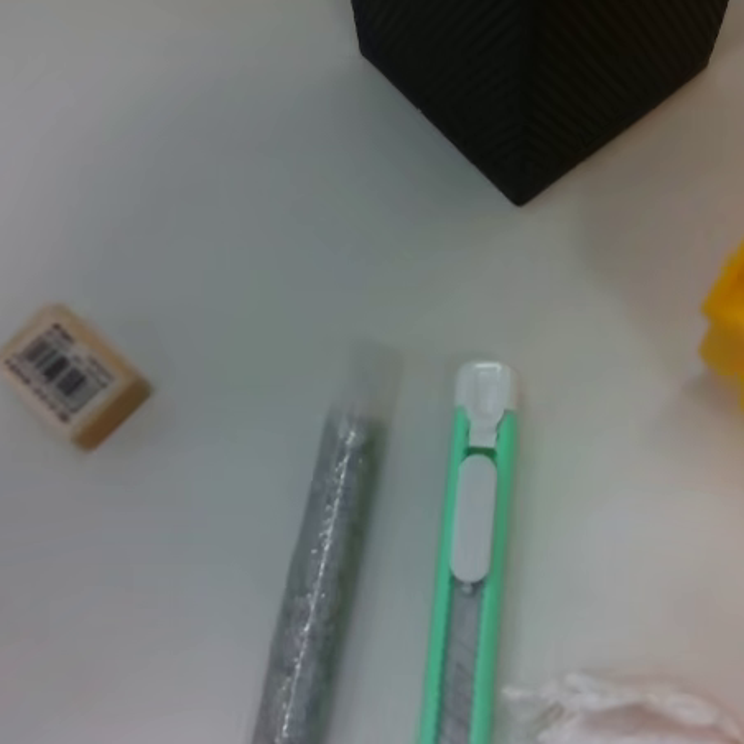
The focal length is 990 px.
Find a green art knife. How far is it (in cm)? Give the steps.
Pixel: (468, 571)
Endpoints: (440, 551), (504, 557)
Apparent size = sqrt((504 - 440)^2 + (557 - 551)^2) = 64 px
Real size: about 1.4 cm
Distance = focal length * real size / apparent size = 990 * 1.4 / 64 = 21.7 cm
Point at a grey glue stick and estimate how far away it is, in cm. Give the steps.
Pixel: (316, 580)
Endpoints: (297, 540), (360, 553)
Apparent size = sqrt((360 - 297)^2 + (553 - 540)^2) = 64 px
Real size: about 1.5 cm
Distance = focal length * real size / apparent size = 990 * 1.5 / 64 = 23.2 cm
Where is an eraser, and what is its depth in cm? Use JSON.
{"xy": [71, 376], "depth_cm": 24.6}
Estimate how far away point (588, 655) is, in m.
0.224
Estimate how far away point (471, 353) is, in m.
0.254
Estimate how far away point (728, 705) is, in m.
0.218
